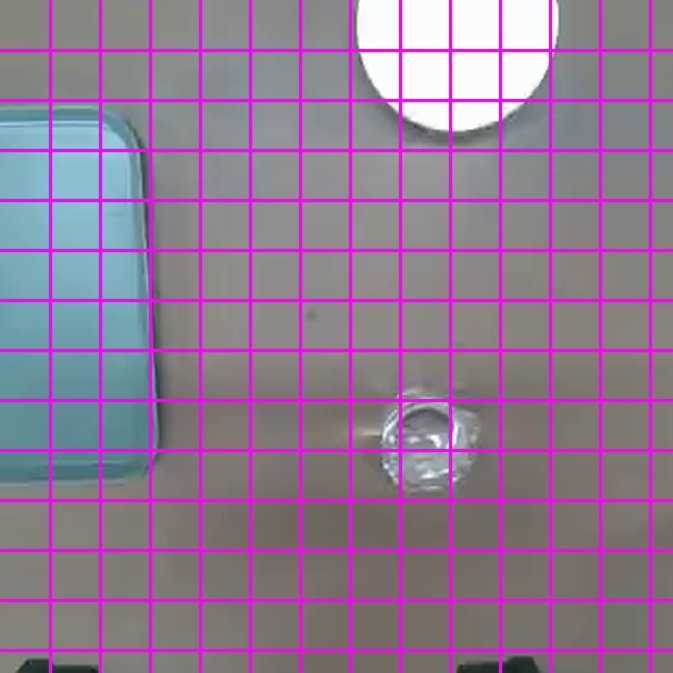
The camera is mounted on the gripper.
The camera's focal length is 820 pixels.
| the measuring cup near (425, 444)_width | 0.07 m |
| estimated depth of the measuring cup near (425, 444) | 0.59 m |
